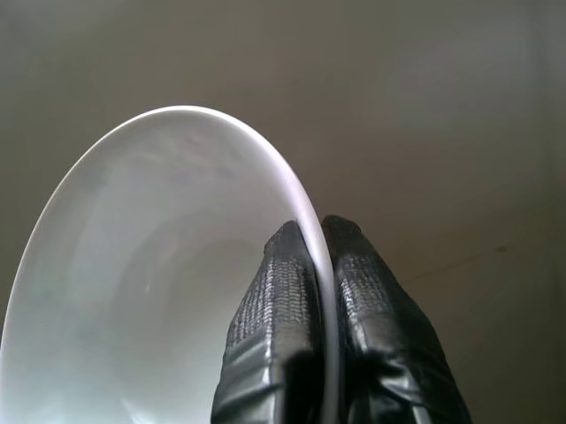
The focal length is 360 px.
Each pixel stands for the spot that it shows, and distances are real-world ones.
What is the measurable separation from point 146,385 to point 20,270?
0.237 feet

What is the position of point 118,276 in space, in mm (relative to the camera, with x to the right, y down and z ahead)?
(-74, 31, 161)

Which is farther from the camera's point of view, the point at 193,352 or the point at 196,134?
the point at 193,352

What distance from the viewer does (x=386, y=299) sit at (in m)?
0.06

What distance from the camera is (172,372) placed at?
151 mm

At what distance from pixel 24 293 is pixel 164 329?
0.200 ft

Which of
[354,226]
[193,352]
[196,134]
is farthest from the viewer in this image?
[193,352]

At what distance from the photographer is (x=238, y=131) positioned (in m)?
0.10

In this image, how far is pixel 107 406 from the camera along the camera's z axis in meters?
0.15

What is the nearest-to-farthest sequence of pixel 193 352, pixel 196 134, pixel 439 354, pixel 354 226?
1. pixel 439 354
2. pixel 354 226
3. pixel 196 134
4. pixel 193 352

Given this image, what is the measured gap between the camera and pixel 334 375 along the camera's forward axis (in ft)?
0.21

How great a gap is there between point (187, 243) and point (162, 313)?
0.110ft

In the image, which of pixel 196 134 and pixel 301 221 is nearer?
pixel 301 221

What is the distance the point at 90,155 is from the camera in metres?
0.14

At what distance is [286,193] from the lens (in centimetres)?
8.1

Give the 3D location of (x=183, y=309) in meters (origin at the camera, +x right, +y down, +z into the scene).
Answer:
(-0.043, 0.044, 0.156)

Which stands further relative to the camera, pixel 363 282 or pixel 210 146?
pixel 210 146

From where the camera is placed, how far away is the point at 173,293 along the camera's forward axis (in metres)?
0.16

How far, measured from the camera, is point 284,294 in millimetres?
63

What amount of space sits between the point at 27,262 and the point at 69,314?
0.093ft

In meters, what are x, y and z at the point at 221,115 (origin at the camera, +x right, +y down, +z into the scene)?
(-0.017, -0.026, 0.100)

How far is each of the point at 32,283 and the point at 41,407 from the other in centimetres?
5.1
